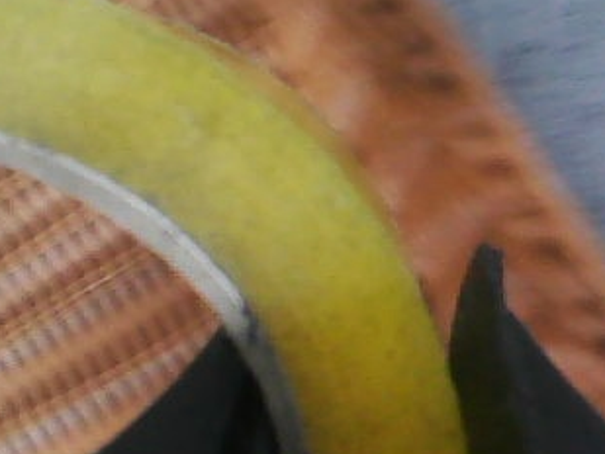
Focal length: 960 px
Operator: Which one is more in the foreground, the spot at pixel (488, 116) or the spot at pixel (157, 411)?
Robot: The spot at pixel (157, 411).
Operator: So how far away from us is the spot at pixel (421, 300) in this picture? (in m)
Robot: About 0.102 m.
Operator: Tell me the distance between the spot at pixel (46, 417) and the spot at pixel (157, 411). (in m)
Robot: About 0.193 m.
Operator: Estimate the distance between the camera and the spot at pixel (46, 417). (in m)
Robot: About 0.275 m.
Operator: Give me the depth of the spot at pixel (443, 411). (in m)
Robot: About 0.101 m.
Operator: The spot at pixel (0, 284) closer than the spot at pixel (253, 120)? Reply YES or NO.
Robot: NO.
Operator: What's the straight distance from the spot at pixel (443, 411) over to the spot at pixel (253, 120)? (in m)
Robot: About 0.036 m.
